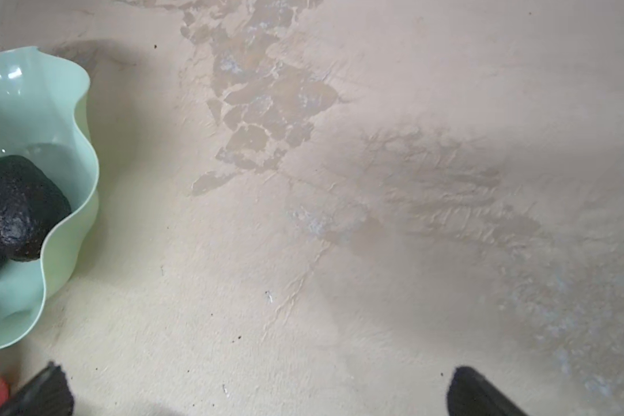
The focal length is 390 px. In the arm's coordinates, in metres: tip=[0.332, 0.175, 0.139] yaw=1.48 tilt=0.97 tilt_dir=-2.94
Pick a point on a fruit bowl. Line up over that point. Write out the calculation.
Fruit bowl: at (16, 104)
Where the gripper would land: (347, 381)
Error right in the picture ≈ -0.243 m
Error up in the picture ≈ 0.192 m
Picture right, in the arm's axes = (cos(yaw), sin(yaw)) = (cos(1.48), sin(1.48)) = (0.091, 0.996)
Picture up, in the arm's axes = (-sin(yaw), cos(yaw)) = (-0.996, 0.091)
Move = error right × picture right + error up × picture up = -0.243 × (0.091, 0.996) + 0.192 × (-0.996, 0.091) = (-0.213, -0.225) m
Target = tip + move = (0.332, 0.175) + (-0.213, -0.225) = (0.119, -0.050) m
Length of the move = √((-0.213)² + (-0.225)²) = 0.310 m
Lined up to begin with (within 0.02 m)? 0.310 ≥ 0.02, so no
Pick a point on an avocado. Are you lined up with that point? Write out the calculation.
Avocado: at (16, 207)
Where the gripper would land: (347, 381)
Error right in the picture ≈ -0.201 m
Error up in the picture ≈ 0.098 m
Picture right, in the arm's axes = (cos(yaw), sin(yaw)) = (cos(1.48), sin(1.48)) = (0.091, 0.996)
Picture up, in the arm's axes = (-sin(yaw), cos(yaw)) = (-0.996, 0.091)
Move = error right × picture right + error up × picture up = -0.201 × (0.091, 0.996) + 0.098 × (-0.996, 0.091) = (-0.116, -0.191) m
Target = tip + move = (0.332, 0.175) + (-0.116, -0.191) = (0.216, -0.016) m
Length of the move = √((-0.116)² + (-0.191)²) = 0.223 m
Lined up (within 0.02 m)? 0.223 ≥ 0.02, so no
